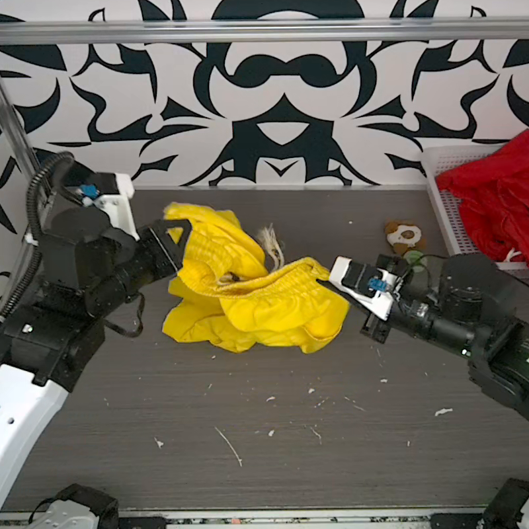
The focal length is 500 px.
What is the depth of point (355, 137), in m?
1.183
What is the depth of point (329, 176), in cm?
126.6
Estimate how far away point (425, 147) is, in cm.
120.6
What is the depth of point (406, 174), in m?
1.261
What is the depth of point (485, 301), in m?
0.486
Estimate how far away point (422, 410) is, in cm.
88.7
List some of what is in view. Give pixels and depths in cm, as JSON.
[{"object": "red shorts", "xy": [513, 200], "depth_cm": 107.2}]
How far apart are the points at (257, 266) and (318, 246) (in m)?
0.406
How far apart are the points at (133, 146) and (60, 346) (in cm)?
80.3
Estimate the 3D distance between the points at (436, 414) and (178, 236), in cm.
56.8
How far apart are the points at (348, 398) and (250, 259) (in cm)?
34.9
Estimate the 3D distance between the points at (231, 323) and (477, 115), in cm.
78.0
